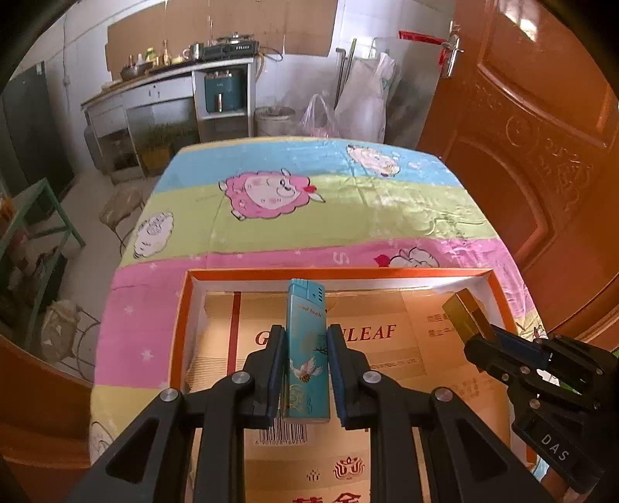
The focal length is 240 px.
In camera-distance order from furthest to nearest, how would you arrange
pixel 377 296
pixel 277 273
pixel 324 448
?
pixel 377 296 > pixel 277 273 > pixel 324 448

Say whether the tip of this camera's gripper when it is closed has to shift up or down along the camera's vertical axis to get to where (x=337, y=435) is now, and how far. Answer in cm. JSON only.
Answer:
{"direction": "down", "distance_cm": 7.8}

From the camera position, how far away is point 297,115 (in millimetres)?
1383

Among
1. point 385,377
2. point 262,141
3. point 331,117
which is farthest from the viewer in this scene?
point 331,117

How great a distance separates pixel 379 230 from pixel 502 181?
20.75 inches

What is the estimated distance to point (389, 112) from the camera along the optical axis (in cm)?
114.8

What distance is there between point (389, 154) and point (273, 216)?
281mm

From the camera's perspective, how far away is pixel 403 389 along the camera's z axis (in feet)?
0.240

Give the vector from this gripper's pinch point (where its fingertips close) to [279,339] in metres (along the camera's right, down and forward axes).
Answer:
(-0.013, -0.003, -0.023)

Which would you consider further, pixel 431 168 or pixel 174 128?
pixel 174 128

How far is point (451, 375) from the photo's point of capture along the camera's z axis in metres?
0.164

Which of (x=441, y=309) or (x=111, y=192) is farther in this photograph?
(x=111, y=192)

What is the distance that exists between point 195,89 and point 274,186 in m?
1.293

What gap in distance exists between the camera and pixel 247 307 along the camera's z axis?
19.0cm

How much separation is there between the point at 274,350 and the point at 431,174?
42.0cm

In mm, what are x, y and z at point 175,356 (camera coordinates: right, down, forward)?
(-89, 58, 135)

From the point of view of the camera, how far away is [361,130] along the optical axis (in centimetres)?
107.6

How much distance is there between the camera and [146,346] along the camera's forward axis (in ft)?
0.522

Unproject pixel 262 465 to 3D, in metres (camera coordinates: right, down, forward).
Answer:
(-0.030, 0.129, 0.116)

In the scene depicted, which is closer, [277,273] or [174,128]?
[277,273]

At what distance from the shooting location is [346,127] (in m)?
1.115

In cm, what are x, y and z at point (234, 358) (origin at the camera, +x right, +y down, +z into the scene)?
(-5.4, 6.5, 16.3)

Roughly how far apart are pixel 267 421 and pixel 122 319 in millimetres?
188

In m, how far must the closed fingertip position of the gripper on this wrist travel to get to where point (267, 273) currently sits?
0.066

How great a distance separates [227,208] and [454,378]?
0.968ft

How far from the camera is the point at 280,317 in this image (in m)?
0.187

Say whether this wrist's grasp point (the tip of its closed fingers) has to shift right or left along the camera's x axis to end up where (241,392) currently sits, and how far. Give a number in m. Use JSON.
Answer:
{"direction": "left", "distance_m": 0.023}
